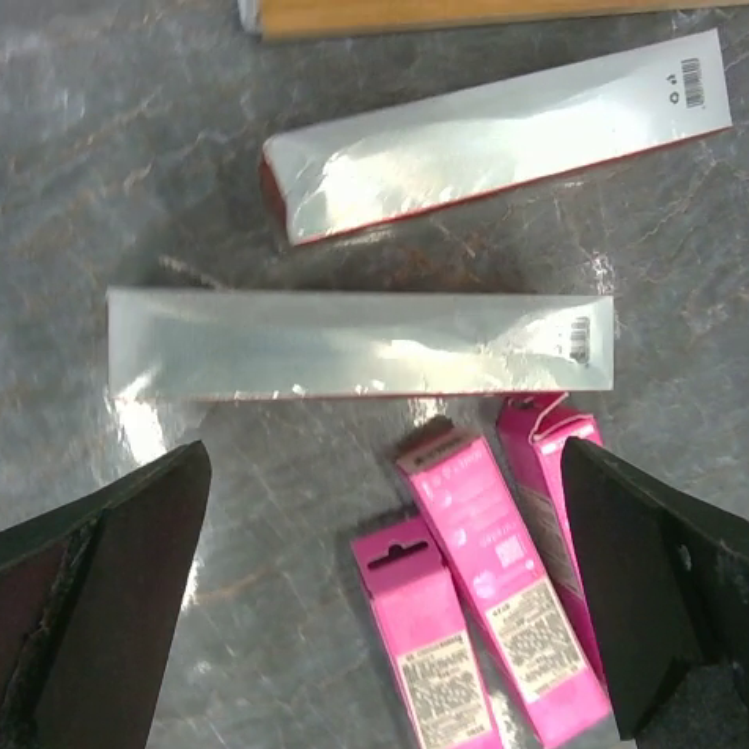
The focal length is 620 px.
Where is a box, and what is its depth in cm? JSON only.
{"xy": [405, 575], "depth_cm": 27.4}
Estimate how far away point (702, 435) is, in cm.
33.8
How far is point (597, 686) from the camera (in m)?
0.299
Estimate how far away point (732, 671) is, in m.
0.076
